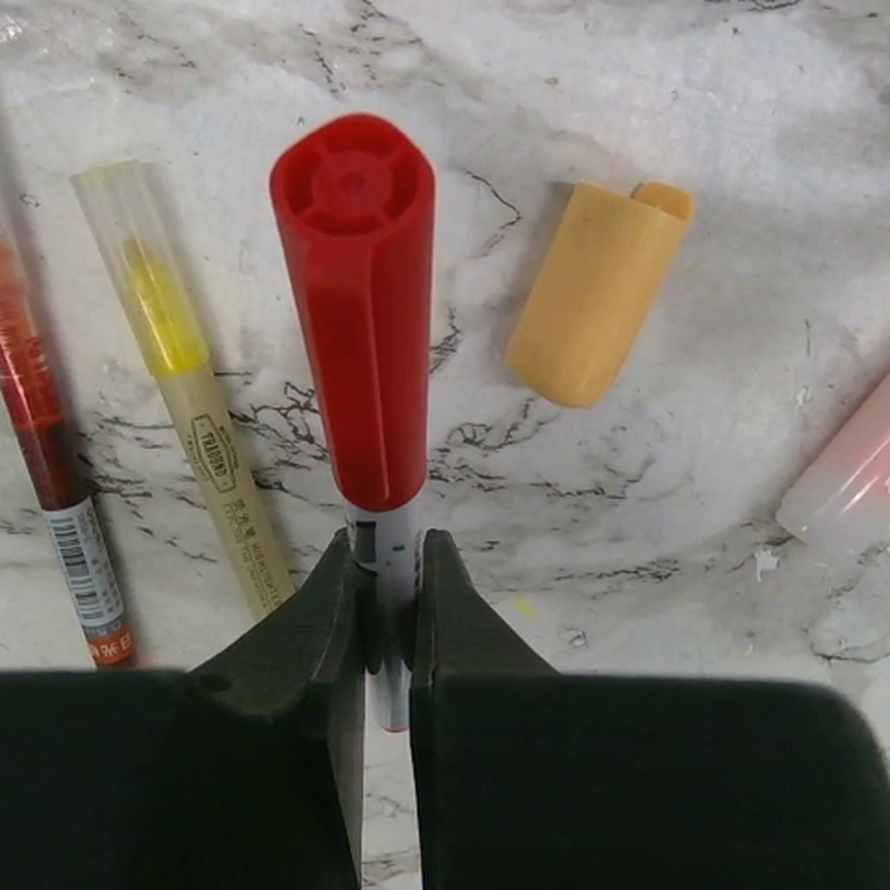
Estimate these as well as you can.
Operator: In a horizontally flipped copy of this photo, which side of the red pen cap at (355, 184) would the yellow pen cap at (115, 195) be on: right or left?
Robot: Right
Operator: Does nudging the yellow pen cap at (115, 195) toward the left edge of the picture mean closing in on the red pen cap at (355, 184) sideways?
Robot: No
